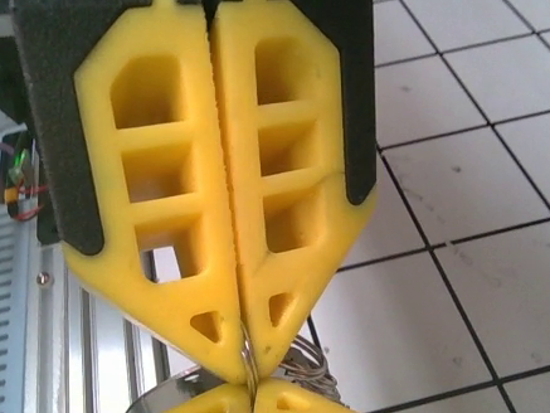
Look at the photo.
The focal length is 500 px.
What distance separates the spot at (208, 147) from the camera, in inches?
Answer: 2.9
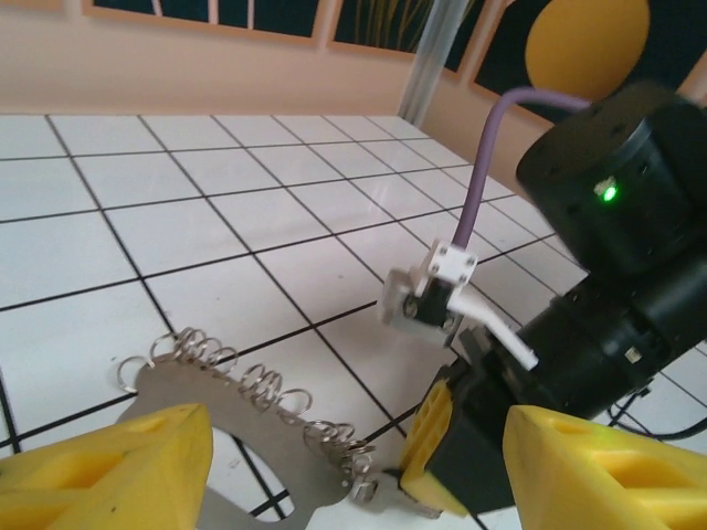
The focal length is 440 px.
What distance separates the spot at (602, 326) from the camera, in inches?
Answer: 8.1
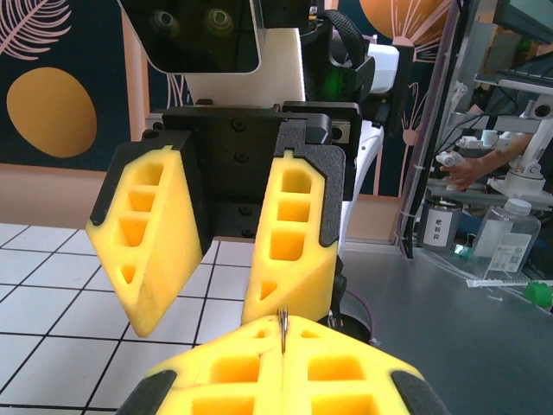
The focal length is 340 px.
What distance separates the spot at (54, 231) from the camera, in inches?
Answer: 27.8
